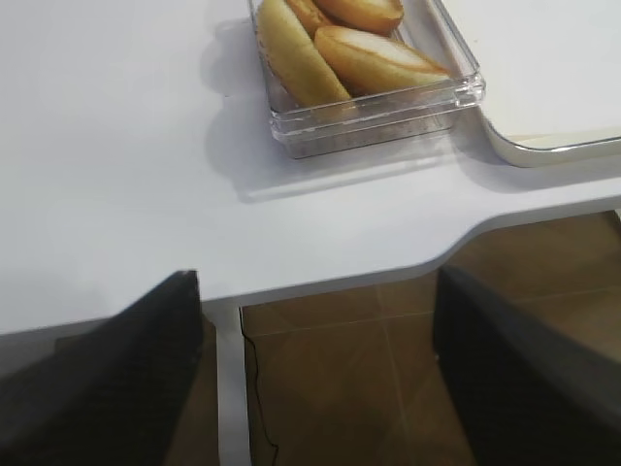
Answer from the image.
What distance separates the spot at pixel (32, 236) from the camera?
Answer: Roughly 32.0 cm.
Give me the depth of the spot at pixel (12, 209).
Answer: Roughly 33.4 cm.
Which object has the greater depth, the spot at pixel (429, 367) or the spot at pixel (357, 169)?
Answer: The spot at pixel (429, 367).
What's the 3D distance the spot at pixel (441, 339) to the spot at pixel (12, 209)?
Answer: Roughly 32.7 cm.
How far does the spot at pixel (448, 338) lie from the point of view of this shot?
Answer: Roughly 11.0 cm.
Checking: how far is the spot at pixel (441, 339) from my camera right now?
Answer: Roughly 11.5 cm.
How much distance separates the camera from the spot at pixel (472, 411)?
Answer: Roughly 9.9 cm.
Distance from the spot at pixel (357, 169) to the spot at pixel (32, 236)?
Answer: Roughly 22.3 cm.
